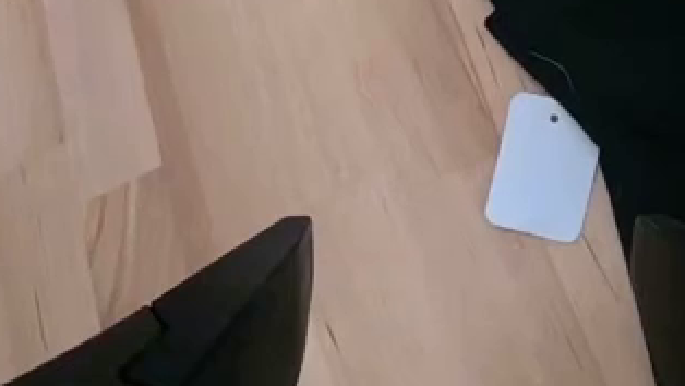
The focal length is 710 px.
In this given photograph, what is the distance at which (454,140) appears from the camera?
27.5 centimetres

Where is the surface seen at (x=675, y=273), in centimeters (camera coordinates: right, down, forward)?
(4.4, 1.1, 9.0)

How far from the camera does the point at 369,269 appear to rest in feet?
0.914

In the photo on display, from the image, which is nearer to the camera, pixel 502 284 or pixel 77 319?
pixel 502 284

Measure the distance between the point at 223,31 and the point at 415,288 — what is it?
0.492ft

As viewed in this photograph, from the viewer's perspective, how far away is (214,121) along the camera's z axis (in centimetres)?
32.1

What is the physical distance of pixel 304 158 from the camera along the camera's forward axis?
0.299 m

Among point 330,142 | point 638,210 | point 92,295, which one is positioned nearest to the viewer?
point 638,210

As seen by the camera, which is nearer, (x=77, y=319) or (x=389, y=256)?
(x=389, y=256)

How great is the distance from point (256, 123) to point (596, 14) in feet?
0.489

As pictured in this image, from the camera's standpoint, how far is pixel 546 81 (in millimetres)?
261

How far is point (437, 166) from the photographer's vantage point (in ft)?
0.904

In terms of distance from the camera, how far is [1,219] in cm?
35.8

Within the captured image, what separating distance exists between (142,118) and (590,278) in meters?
0.211

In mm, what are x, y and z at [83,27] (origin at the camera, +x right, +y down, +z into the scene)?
(-129, -84, 364)

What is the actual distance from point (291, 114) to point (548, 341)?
0.140 m

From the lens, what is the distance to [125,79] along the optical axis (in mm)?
347

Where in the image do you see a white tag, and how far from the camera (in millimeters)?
(544, 169), 257 millimeters
